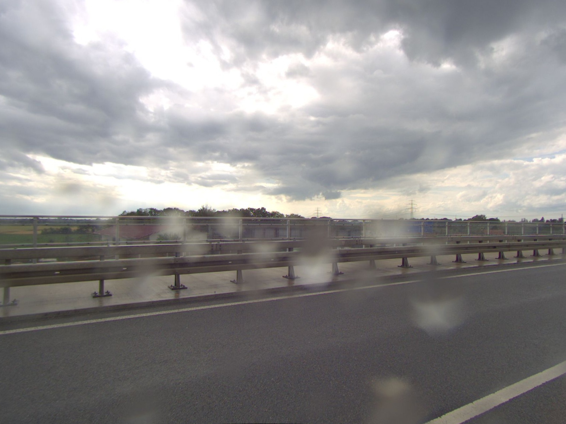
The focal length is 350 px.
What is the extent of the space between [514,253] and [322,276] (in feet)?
32.8

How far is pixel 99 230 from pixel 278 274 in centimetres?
478

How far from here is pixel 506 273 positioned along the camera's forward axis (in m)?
9.40

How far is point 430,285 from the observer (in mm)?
7626

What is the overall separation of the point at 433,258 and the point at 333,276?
481 centimetres

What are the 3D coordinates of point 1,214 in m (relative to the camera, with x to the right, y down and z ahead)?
(-6.37, 0.05, 7.53)

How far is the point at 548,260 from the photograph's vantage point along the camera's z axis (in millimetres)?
12342

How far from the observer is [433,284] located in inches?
303

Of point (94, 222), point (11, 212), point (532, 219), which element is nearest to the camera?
point (11, 212)

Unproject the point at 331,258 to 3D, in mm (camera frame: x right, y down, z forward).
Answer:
(1148, 1049, 8315)

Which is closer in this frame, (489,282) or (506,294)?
(506,294)

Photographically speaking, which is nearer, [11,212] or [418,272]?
[11,212]

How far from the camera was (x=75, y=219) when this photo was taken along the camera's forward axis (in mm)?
8329

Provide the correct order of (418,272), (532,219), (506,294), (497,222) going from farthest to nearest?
(532,219)
(497,222)
(418,272)
(506,294)

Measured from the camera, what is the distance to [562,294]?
23.3 feet

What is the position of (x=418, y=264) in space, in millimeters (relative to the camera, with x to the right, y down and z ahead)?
(3872, 1441, 10225)

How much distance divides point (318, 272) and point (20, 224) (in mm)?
7060

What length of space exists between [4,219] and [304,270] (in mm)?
7007

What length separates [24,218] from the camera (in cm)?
782

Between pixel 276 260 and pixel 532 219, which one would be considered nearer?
pixel 276 260

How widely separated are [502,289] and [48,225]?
1032 cm

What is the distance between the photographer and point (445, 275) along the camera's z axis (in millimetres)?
8833

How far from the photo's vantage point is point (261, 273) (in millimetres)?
7845
